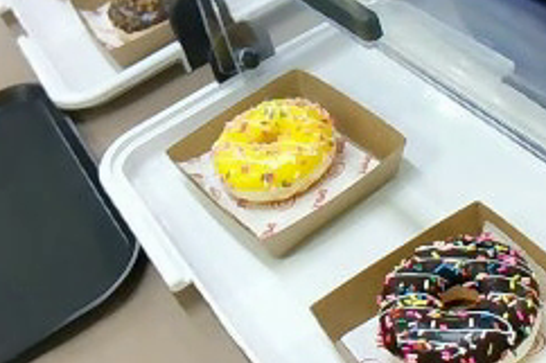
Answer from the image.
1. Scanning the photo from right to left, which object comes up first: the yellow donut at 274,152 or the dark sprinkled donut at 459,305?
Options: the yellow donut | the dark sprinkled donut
the dark sprinkled donut
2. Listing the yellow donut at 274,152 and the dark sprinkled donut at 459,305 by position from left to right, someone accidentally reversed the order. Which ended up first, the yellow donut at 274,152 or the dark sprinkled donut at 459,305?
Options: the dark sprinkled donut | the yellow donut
the dark sprinkled donut
